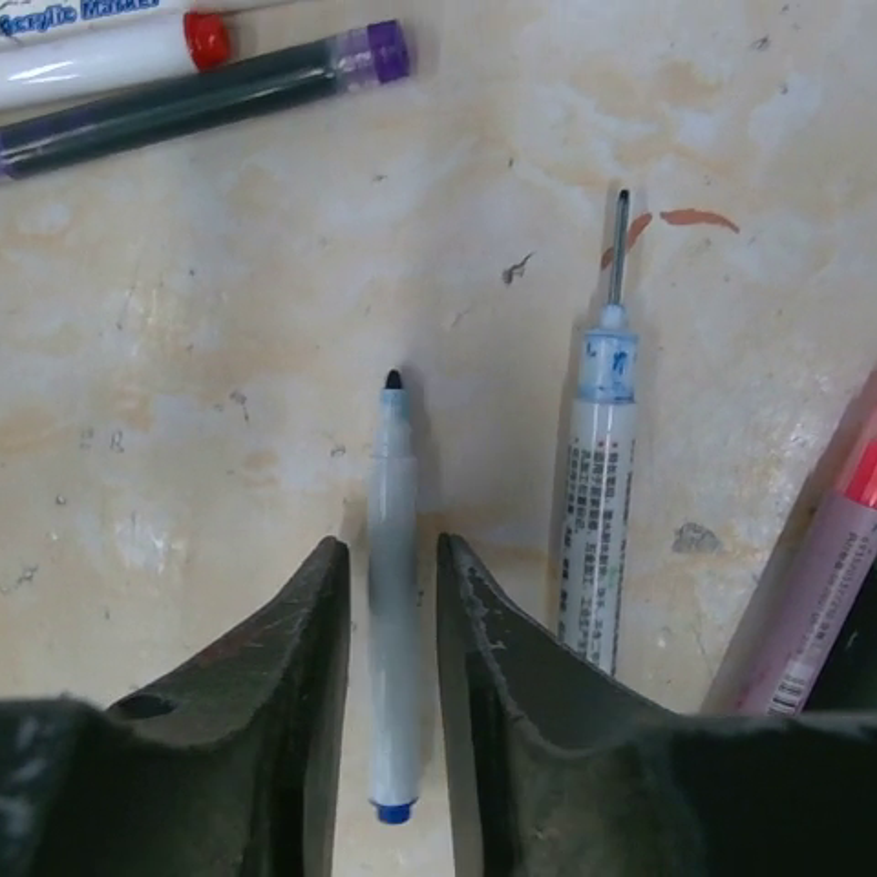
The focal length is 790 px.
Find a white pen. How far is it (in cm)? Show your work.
Location: (391, 479)
Edge pixels: (390, 373), (398, 823)
Apparent span = √((398 − 390)² + (823 − 373)²) = 450 px
Actual span ≈ 9.0 cm
Distance from the camera = focal length × actual span ÷ apparent span = 790 × 9.0 ÷ 450 = 15.8 cm
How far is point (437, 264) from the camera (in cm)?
14.2
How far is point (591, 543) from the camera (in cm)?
13.9
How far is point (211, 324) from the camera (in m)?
0.152
